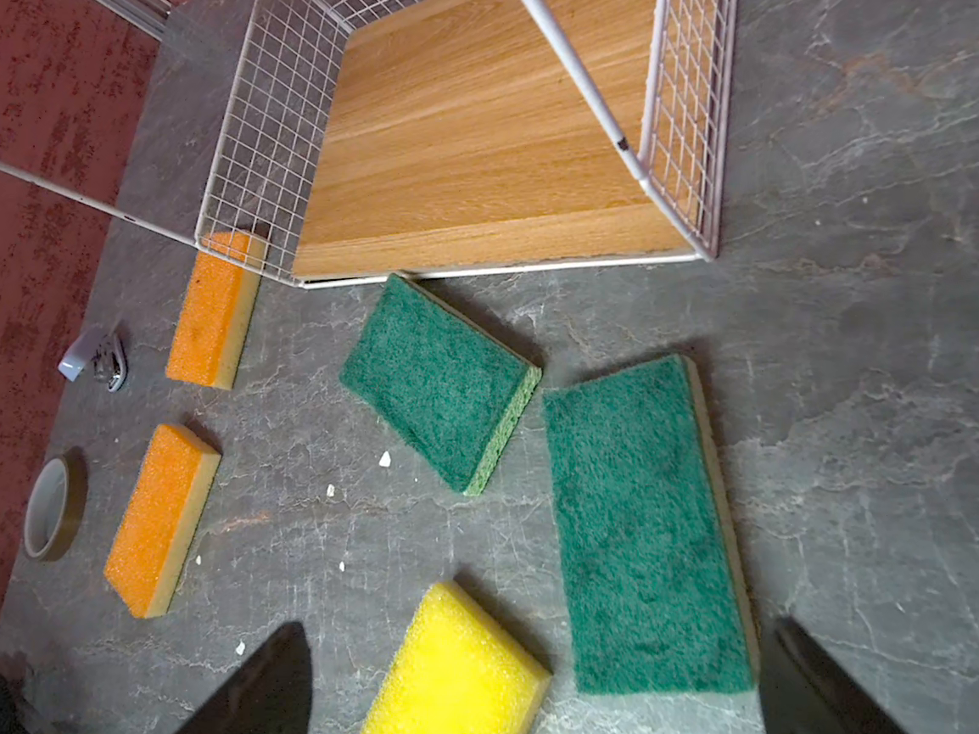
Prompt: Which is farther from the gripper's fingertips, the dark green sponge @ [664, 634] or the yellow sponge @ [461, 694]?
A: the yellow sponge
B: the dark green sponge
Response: A

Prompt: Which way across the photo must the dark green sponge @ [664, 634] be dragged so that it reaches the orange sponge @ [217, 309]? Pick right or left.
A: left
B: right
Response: A

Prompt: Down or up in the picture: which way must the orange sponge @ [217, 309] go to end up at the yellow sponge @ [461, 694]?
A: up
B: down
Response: B

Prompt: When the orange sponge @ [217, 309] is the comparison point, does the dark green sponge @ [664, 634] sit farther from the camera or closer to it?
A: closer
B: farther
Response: A

